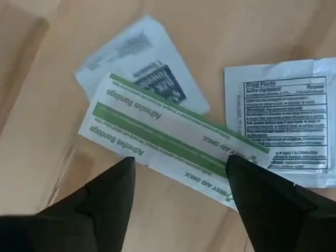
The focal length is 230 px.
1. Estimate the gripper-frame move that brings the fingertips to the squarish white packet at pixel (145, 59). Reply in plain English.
To get to the squarish white packet at pixel (145, 59): 2.0 cm left, 4.7 cm up and 2.0 cm forward.
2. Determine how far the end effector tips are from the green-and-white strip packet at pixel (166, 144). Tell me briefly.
Approximately 1.4 cm.
